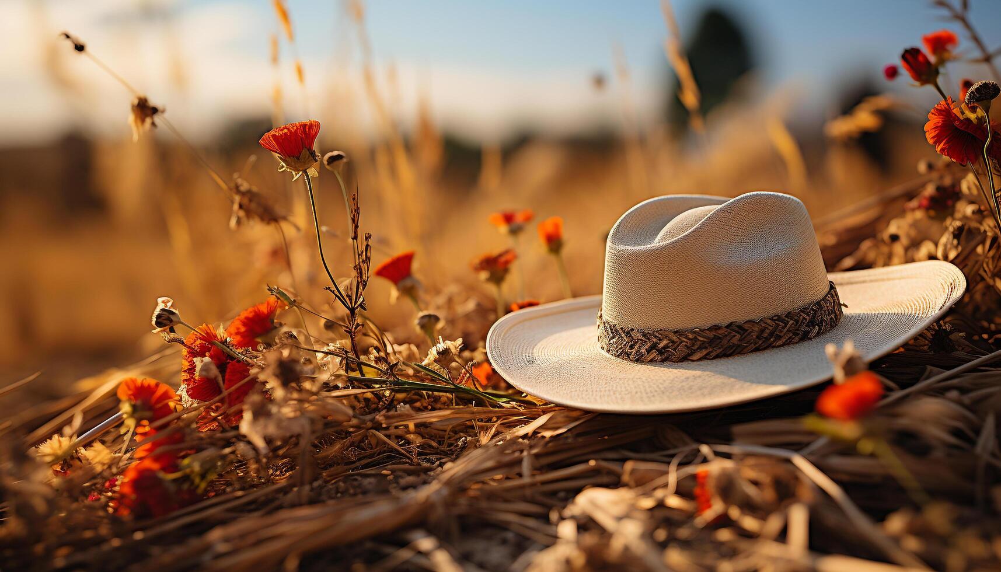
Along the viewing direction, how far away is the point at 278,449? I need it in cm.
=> 59.6 cm
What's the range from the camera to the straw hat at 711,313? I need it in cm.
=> 55.6 cm
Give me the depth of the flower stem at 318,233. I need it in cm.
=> 58.9 cm
